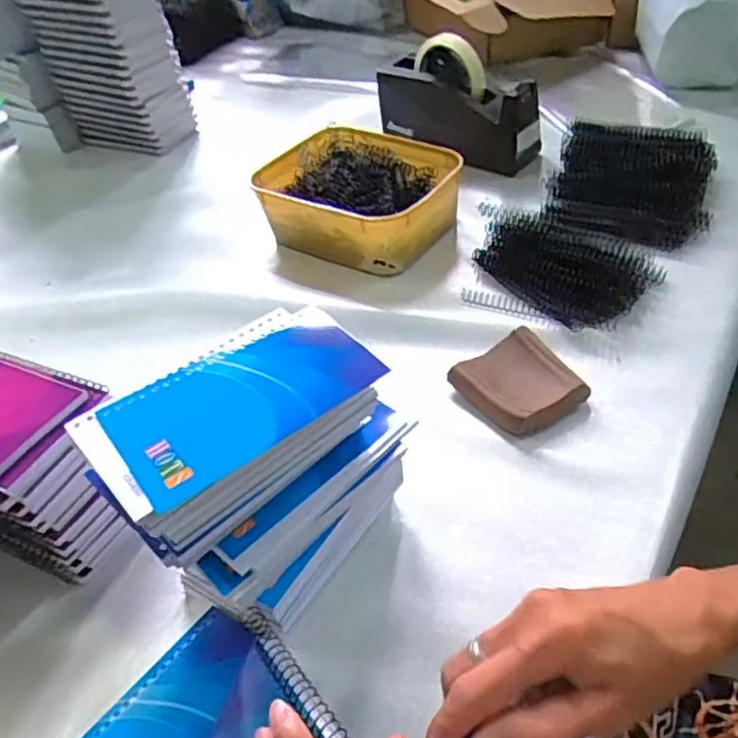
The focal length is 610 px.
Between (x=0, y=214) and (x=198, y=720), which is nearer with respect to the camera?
(x=198, y=720)

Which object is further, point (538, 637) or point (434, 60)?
point (434, 60)

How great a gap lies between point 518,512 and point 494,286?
0.862 ft

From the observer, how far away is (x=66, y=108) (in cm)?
92.7

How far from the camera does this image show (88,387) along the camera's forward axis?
0.42 m

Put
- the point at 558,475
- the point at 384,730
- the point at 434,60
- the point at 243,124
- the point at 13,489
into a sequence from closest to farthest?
the point at 384,730 < the point at 13,489 < the point at 558,475 < the point at 434,60 < the point at 243,124

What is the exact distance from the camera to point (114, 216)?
79.1 cm

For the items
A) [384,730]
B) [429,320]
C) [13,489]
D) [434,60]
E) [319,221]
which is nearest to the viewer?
[384,730]

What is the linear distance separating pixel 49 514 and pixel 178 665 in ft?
0.41

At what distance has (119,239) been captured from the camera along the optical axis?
74.6 centimetres

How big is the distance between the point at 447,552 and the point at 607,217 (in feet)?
1.41

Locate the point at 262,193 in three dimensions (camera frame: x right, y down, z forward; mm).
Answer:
(-103, -178, 671)

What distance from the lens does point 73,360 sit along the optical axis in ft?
2.02

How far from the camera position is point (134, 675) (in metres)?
0.39

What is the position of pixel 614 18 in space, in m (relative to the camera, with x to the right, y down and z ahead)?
(0.398, -0.559, 0.988)

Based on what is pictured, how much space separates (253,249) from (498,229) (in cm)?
27.8

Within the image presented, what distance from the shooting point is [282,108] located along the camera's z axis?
3.617 ft

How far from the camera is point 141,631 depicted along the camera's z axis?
0.40 metres

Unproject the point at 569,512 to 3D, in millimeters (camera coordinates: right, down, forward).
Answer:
(141, 101, 407)

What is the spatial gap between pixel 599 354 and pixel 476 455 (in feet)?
0.51

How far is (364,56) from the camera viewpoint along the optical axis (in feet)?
3.71

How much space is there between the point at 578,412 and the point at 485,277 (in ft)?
0.65

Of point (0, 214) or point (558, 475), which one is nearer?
point (558, 475)
